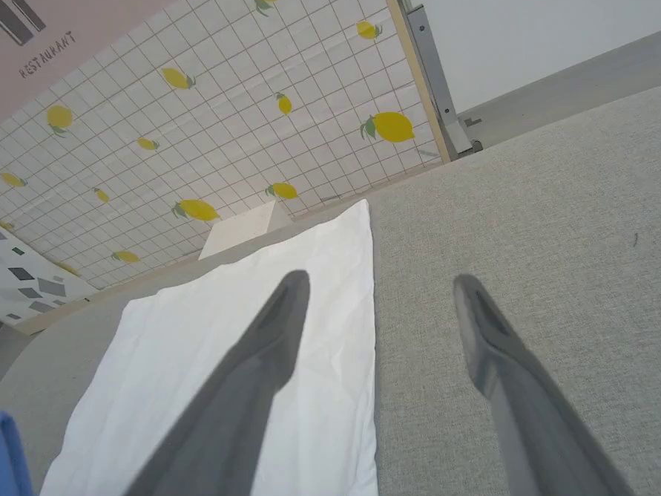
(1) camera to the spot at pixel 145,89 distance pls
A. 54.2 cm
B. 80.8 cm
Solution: B. 80.8 cm
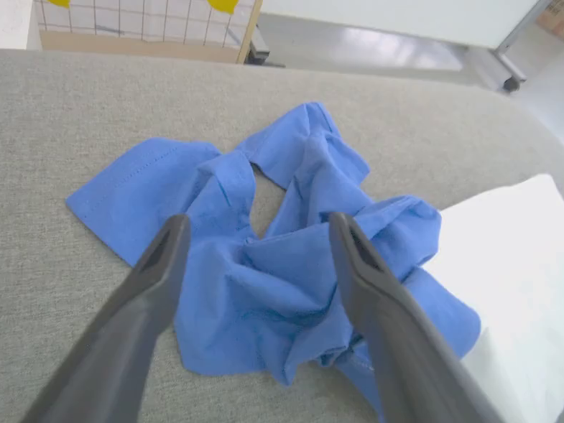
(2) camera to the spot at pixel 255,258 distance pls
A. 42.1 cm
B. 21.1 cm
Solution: B. 21.1 cm
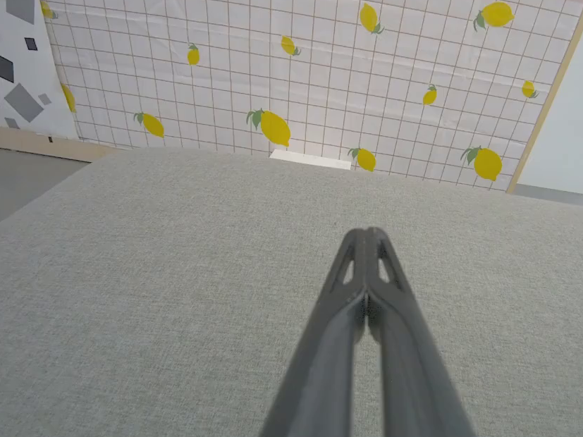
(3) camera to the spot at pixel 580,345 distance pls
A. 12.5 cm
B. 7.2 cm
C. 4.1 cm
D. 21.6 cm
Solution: D. 21.6 cm
